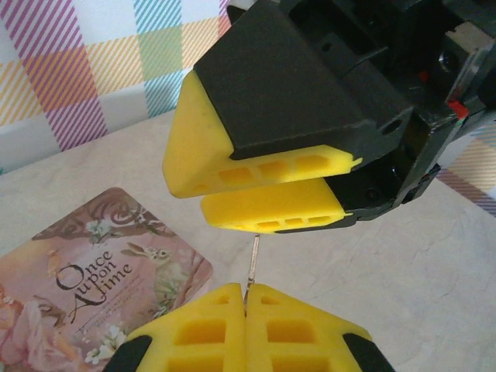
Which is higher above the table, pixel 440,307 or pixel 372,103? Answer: Pixel 372,103
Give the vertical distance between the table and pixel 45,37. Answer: 184 millimetres
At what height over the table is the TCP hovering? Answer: 313 millimetres
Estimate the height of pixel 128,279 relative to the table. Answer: 84 millimetres
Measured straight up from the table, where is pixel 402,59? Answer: 368 millimetres
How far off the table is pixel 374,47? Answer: 371 millimetres
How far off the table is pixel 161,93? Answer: 40 millimetres
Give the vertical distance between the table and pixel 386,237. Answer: 0 millimetres
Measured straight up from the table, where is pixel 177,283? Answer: 85 millimetres
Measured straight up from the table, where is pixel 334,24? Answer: 369 millimetres
